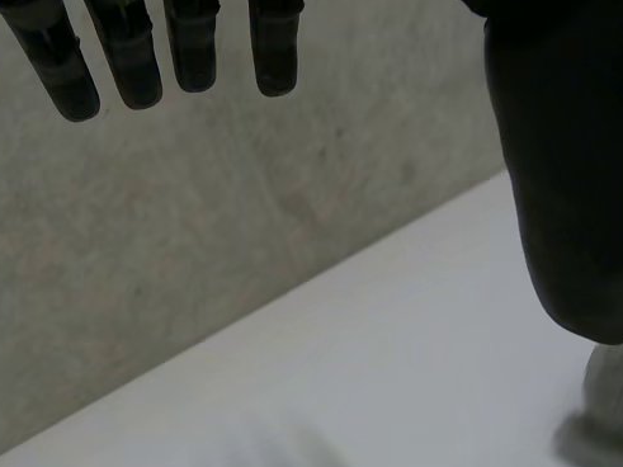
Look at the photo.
Operator: What depth does the camera see the spot at pixel (x=183, y=386) at?
a) 278 mm
b) 545 mm
Robot: b
Operator: I need to know which of the spot at pixel (x=506, y=409) and the spot at pixel (x=13, y=317) is farther from the camera.
a) the spot at pixel (x=13, y=317)
b) the spot at pixel (x=506, y=409)
Robot: a
Operator: Less than 300 mm from the camera: is that where the spot at pixel (x=126, y=192) is?
a) No
b) Yes
Robot: a
Operator: How much distance separates the camera from the spot at pixel (x=550, y=369)?
a) 876 mm
b) 322 mm
c) 531 mm
d) 1443 mm
Robot: b
Operator: camera to the spot at pixel (x=439, y=262) distance pls
a) 564 mm
b) 1028 mm
c) 169 mm
d) 309 mm
Robot: a
Operator: depth from camera for the spot at pixel (x=401, y=142)
a) 751 mm
b) 436 mm
Robot: a
